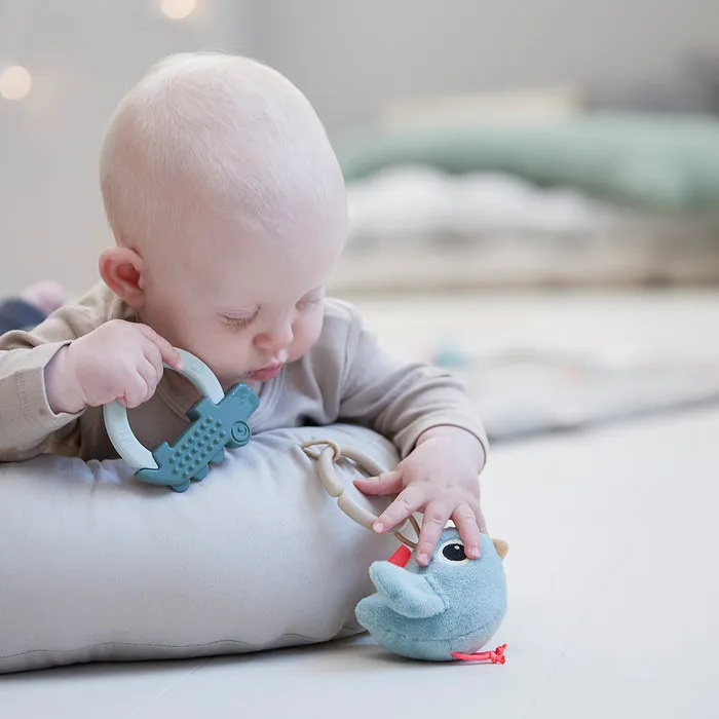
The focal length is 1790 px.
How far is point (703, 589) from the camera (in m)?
1.127
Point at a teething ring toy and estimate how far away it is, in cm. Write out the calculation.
Pixel: (195, 438)
Opposite edges: (127, 462), (255, 394)
Apparent size = sqrt((255 - 127)^2 + (462 - 394)^2) = 145 px
True size: about 8.4 cm
Distance = focal length * true size / apparent size = 1790 * 8.4 / 145 = 103.7 cm
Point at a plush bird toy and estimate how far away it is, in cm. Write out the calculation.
Pixel: (428, 592)
Opposite edges: (305, 446), (492, 661)
Apparent size = sqrt((492 - 305)^2 + (661 - 446)^2) = 285 px
True size: about 16.0 cm
Distance = focal length * true size / apparent size = 1790 * 16.0 / 285 = 100.5 cm
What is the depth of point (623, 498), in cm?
138.8
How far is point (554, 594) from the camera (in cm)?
112.9
